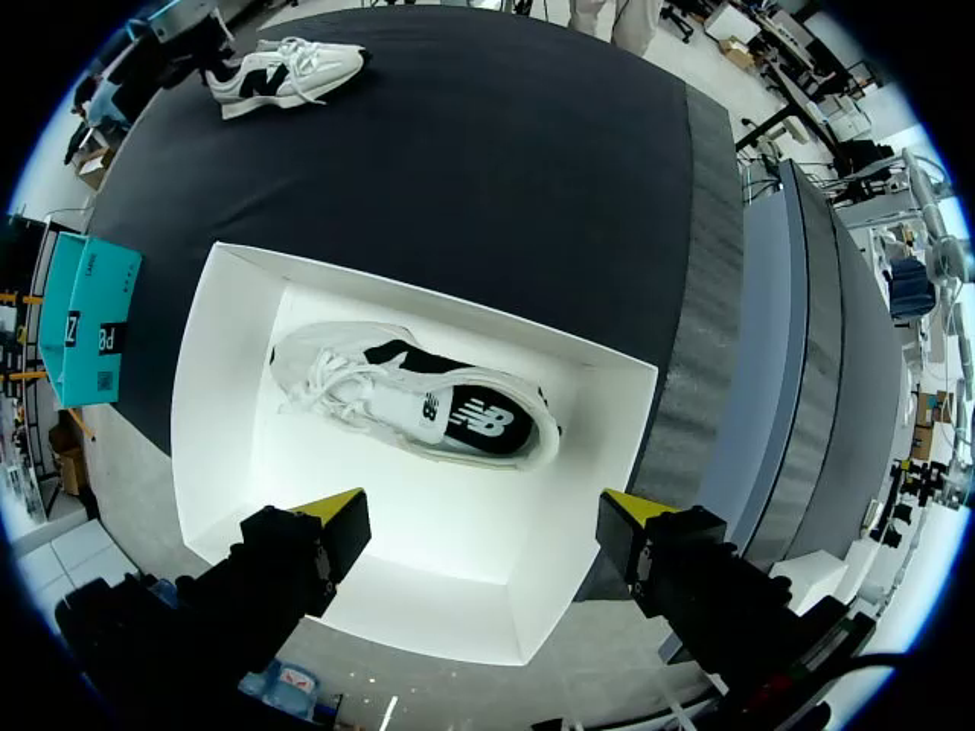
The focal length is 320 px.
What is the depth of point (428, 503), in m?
0.342
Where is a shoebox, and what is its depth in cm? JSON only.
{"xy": [473, 567], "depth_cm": 34.9}
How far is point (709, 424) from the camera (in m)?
0.373
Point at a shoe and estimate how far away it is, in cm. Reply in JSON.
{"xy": [363, 376], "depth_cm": 25.7}
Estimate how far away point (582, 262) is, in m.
0.349
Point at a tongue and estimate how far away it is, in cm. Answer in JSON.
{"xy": [418, 414], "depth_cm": 25.8}
